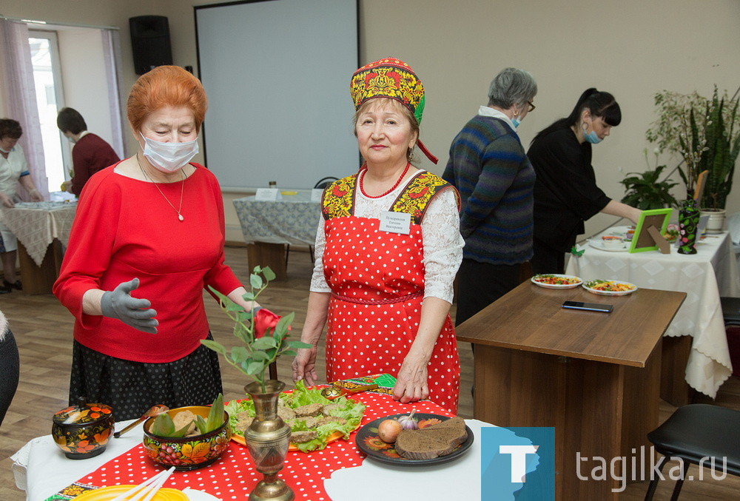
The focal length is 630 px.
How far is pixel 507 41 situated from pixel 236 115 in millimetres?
3408

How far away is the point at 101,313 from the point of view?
1.46 meters

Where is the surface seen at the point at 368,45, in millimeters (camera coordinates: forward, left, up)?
(6867, 20, 2228)

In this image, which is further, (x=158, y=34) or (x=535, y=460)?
(x=158, y=34)

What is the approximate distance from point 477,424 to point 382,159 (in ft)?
2.28

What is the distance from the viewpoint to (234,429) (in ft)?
4.17

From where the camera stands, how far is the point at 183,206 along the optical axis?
5.46 ft

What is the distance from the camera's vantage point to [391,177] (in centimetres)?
170

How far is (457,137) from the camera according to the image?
3055 millimetres

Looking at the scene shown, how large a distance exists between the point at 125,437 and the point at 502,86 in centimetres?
226

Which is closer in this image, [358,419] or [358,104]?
[358,419]

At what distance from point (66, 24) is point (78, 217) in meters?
6.74

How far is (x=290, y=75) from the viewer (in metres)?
7.27

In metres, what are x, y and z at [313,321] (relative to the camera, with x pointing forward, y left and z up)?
(1.81, 0.16, -0.20)

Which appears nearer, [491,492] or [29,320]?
[491,492]

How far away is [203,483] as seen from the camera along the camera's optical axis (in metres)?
1.11

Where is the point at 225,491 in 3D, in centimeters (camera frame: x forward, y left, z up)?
(108, 25, -41)

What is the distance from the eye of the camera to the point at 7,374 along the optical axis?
1.43 metres

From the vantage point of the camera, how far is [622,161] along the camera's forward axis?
19.0ft

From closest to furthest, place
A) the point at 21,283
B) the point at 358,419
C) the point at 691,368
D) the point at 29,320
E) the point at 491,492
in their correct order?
the point at 491,492 → the point at 358,419 → the point at 691,368 → the point at 29,320 → the point at 21,283

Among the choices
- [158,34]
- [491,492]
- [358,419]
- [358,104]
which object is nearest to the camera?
[491,492]

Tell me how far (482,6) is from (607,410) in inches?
198

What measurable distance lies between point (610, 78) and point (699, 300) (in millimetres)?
3305
